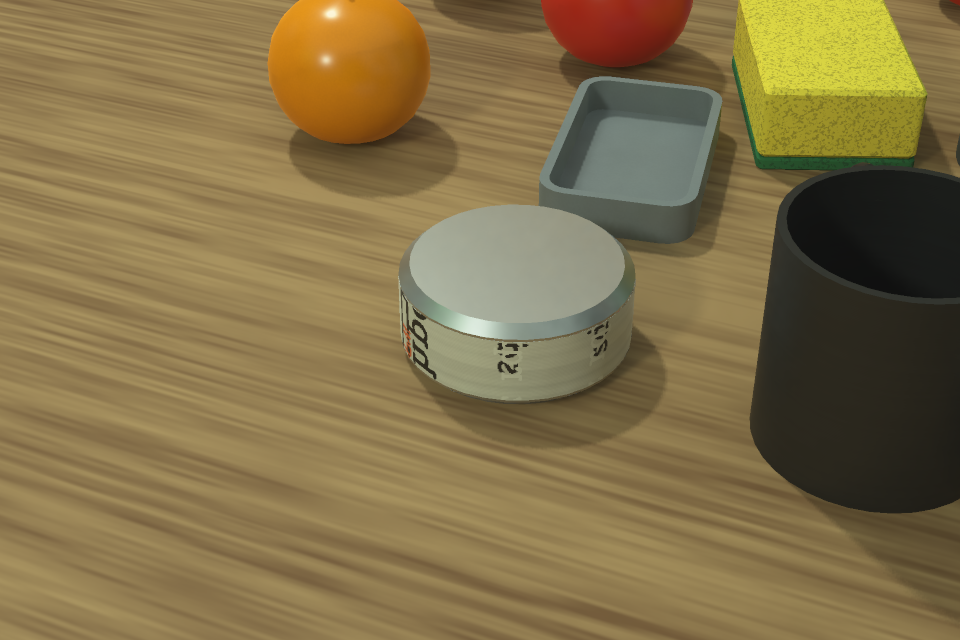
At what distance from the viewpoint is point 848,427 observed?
1.493 ft

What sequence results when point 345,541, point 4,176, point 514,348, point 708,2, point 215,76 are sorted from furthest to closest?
point 708,2, point 215,76, point 4,176, point 514,348, point 345,541

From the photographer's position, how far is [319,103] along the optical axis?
631mm

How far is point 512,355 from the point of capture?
498 mm

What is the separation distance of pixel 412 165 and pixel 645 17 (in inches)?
5.33

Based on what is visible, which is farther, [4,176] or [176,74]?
[176,74]

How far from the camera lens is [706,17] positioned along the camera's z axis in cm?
78.0

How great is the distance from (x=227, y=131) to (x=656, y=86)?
198 mm

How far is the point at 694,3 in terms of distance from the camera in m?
0.794

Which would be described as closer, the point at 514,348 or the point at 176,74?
the point at 514,348

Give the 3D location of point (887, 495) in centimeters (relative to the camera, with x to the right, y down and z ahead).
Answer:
(12.9, 5.6, 46.6)

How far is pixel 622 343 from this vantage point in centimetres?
52.2

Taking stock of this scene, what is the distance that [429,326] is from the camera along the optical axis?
1.662 ft

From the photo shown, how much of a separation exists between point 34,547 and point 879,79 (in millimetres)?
397

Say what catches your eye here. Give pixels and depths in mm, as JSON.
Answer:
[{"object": "sponge", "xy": [826, 84], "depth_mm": 630}, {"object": "tray", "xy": [634, 157], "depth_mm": 651}]

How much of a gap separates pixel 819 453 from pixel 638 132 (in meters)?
0.243

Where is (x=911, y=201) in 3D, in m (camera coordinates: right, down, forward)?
(0.144, -0.039, 0.490)

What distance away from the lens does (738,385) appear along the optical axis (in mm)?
524
